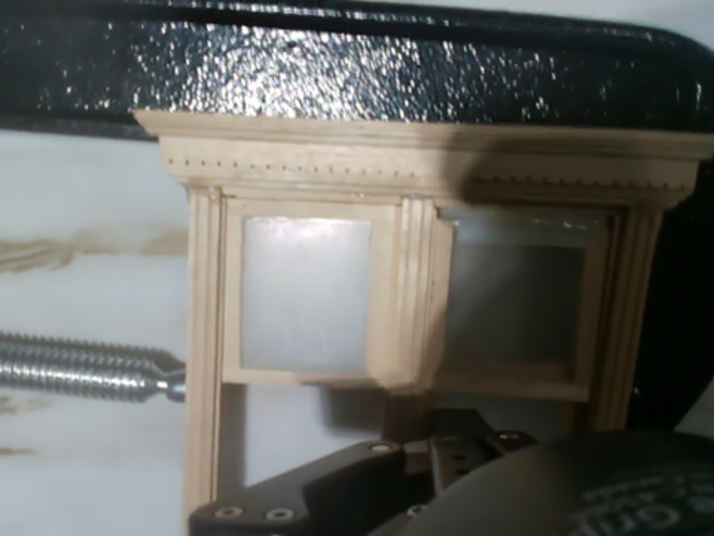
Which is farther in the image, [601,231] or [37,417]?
[37,417]

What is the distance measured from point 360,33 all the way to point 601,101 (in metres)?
0.073

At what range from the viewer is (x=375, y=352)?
210 mm

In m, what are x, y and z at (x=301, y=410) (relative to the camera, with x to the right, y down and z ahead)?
(-0.020, 0.050, 0.236)

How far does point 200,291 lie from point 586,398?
0.122 m

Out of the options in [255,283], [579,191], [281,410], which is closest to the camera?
[579,191]

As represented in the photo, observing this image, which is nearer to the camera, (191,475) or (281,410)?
(191,475)

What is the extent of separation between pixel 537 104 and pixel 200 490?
157 millimetres

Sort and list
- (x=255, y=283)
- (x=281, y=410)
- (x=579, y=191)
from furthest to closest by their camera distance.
1. (x=281, y=410)
2. (x=255, y=283)
3. (x=579, y=191)

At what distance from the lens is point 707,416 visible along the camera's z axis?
231 mm

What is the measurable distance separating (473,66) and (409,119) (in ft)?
0.078

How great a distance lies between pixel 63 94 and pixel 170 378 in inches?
3.82

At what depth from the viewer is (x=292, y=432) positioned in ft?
0.779

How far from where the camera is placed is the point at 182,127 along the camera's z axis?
188mm

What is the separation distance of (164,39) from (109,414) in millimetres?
134

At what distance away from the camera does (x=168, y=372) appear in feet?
0.756

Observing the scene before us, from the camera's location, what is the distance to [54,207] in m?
0.228

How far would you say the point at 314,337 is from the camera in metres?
0.211

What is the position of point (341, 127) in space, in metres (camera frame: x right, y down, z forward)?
(-0.004, -0.038, 0.182)

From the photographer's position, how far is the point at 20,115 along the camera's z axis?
0.208m

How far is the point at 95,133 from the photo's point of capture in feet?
0.681

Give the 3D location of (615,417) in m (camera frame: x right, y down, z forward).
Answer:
(0.080, 0.046, 0.210)
